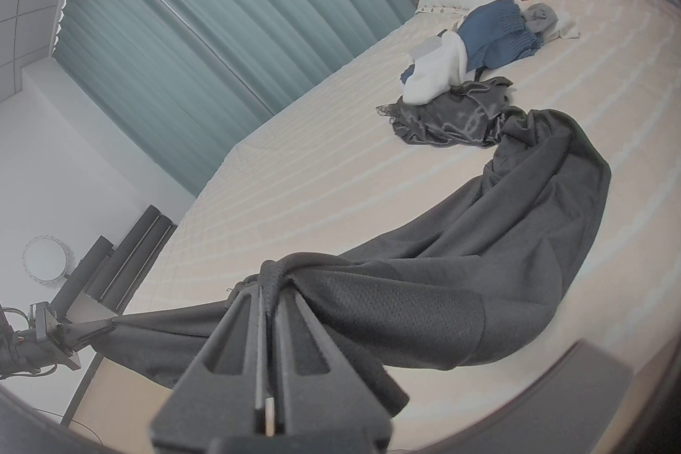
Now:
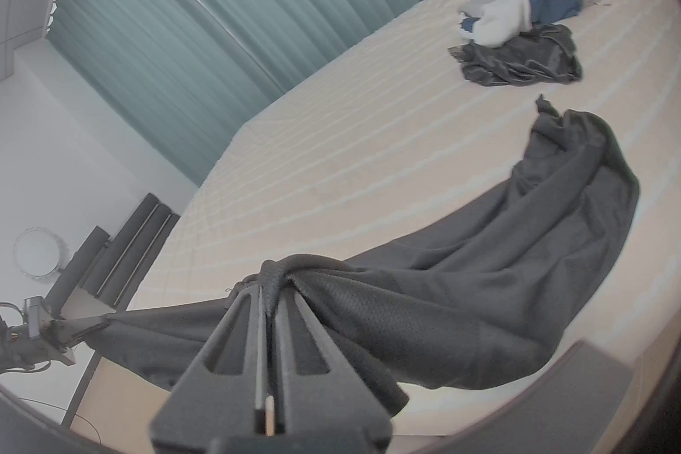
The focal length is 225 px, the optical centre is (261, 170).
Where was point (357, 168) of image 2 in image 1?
[292, 211]
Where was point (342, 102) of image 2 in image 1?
[304, 140]
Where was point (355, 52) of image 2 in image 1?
[331, 82]
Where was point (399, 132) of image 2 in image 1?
[329, 182]
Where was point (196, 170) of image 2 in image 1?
[195, 183]
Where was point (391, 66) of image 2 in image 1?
[349, 106]
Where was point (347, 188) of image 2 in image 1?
[281, 228]
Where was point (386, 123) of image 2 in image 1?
[323, 171]
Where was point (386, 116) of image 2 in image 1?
[326, 164]
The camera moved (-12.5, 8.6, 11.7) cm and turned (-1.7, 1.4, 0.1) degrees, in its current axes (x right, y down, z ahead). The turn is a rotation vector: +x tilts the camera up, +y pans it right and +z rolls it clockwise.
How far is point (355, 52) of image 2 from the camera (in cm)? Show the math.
Same point in image 1: (331, 82)
Lens distortion: too large to triangulate
Depth: about 100.8 cm
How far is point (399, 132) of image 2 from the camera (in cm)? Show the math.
Same point in image 1: (329, 182)
Lens distortion: too large to triangulate
Depth: about 39.6 cm
